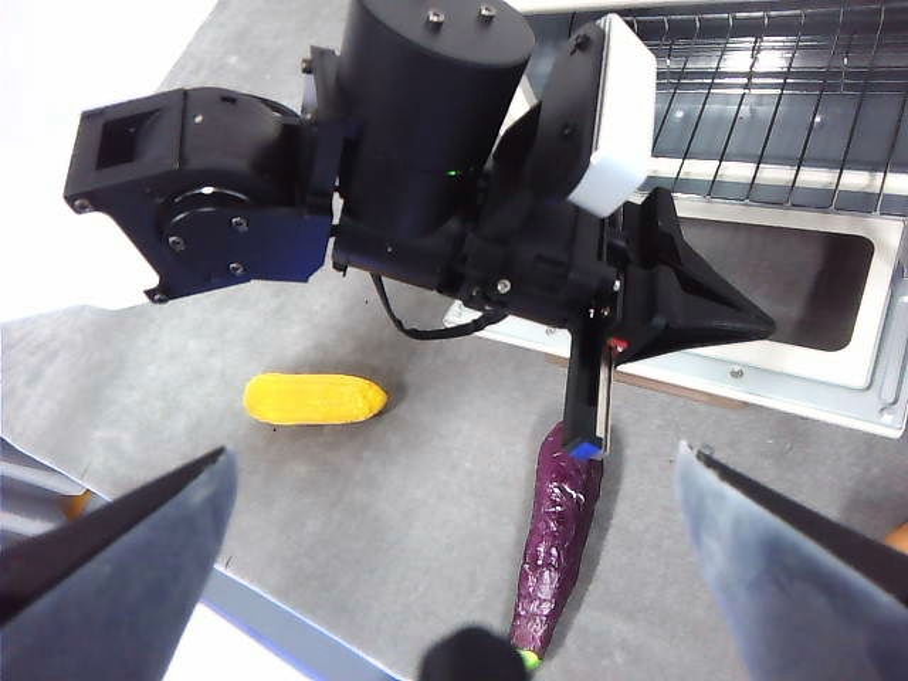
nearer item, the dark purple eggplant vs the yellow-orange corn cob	dark purple eggplant
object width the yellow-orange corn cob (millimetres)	40
